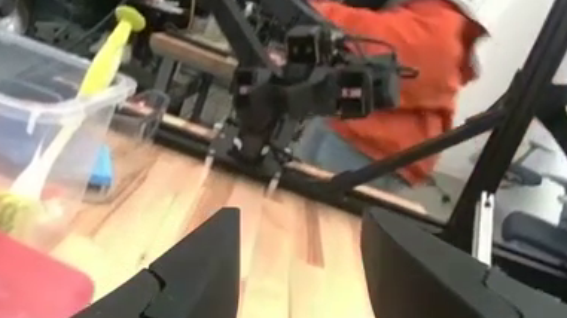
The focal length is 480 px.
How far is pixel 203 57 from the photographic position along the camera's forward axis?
1.94 metres

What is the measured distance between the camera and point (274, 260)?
1.777ft

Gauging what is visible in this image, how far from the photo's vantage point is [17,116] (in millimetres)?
287

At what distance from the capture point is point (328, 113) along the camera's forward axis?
24.00 inches

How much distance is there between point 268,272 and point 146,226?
0.14 meters

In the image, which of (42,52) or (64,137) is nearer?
(64,137)

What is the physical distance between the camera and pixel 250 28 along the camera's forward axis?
73.3cm

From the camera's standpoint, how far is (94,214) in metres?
0.49

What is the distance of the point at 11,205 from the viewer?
0.34m

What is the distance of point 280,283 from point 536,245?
205.7 cm

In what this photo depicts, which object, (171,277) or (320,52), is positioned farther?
(320,52)

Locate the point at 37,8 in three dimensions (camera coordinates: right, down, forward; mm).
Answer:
(-2194, -1348, 4155)

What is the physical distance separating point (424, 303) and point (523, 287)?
0.01m

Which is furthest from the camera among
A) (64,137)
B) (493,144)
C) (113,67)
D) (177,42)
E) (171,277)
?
(177,42)

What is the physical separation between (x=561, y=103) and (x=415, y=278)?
83.2cm

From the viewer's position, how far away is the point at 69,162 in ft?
1.33

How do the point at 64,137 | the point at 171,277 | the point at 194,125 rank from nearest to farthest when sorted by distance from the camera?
1. the point at 171,277
2. the point at 64,137
3. the point at 194,125

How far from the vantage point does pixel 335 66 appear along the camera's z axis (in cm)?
61.7

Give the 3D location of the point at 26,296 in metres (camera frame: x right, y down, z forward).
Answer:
(-0.159, 0.085, 0.290)

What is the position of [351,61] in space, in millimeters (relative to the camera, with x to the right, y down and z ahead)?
(86, -124, 618)

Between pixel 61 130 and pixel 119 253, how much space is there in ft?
0.49

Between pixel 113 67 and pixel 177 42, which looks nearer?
pixel 113 67

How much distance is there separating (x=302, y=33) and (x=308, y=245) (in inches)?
10.92
